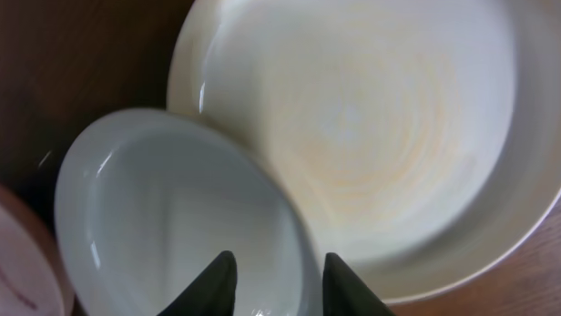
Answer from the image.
- distant one of the spot at column 417, row 61, the spot at column 93, row 47: the spot at column 93, row 47
- distant one of the spot at column 115, row 101, the spot at column 461, row 105: the spot at column 115, row 101
- distant one of the spot at column 460, row 187, the spot at column 225, row 285: the spot at column 460, row 187
- dist the spot at column 225, row 285 to the spot at column 460, row 187: 126 mm
- measured distance the spot at column 93, row 47 to the spot at column 417, row 61: 214 mm
- 3D distance between the spot at column 115, row 101 and the spot at column 461, row 105: 217 mm
- the spot at column 196, row 46 z-depth: 158 mm
